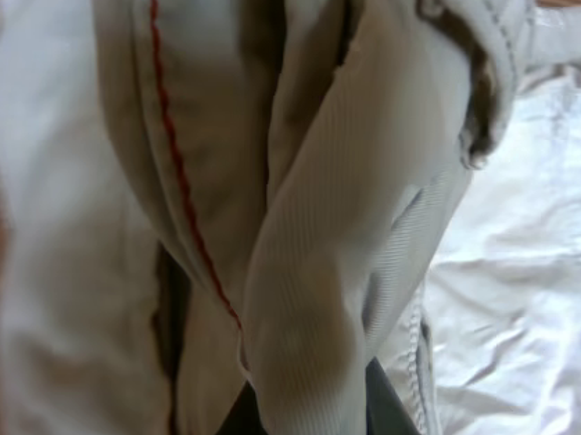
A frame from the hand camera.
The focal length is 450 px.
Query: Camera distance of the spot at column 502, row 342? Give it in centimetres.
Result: 23.9cm
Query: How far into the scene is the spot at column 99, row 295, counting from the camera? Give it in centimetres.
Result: 21.4cm
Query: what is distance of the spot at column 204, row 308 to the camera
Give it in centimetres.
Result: 21.1cm
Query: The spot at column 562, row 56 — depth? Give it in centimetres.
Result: 23.3cm
